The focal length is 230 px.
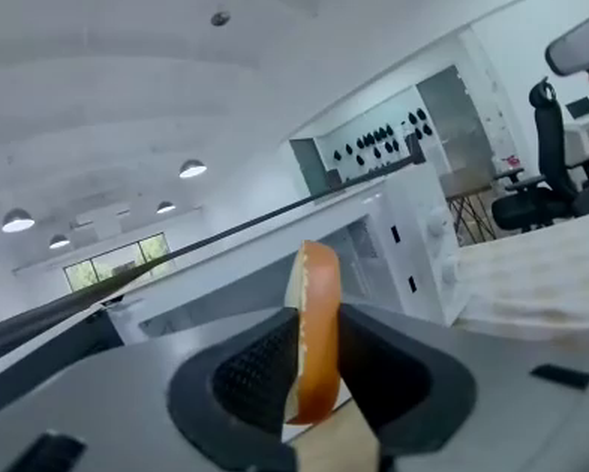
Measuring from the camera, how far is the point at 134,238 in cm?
599.7

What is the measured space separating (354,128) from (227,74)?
9.896 ft

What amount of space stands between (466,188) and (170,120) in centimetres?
485.6

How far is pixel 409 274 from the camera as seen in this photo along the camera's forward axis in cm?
30.1

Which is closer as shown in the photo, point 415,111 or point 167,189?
point 415,111

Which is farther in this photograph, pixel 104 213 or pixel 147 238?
pixel 147 238

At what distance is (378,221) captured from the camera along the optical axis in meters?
0.279

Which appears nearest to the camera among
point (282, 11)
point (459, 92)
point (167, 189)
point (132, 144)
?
point (282, 11)

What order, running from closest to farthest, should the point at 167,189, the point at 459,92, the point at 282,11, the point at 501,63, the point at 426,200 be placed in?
1. the point at 426,200
2. the point at 501,63
3. the point at 282,11
4. the point at 459,92
5. the point at 167,189

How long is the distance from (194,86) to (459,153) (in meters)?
5.113

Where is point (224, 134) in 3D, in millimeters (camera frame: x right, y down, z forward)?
(-1685, -2319, 4815)

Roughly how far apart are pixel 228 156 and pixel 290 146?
5.383 ft

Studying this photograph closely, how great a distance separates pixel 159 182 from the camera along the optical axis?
6.077 m

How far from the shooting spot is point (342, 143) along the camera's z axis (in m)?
5.084

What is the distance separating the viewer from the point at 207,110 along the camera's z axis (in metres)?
4.066

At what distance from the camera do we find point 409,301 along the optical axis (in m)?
0.306

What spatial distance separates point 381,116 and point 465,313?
16.310 ft

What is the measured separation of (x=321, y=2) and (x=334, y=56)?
884 mm

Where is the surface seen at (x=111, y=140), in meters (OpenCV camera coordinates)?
(-3.604, -1.682, 3.513)

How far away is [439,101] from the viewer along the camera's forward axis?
10.722 feet

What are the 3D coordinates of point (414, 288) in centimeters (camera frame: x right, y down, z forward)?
(17.2, 8.2, 30.7)

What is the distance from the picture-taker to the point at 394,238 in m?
0.292

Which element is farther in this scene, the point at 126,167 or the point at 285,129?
the point at 126,167
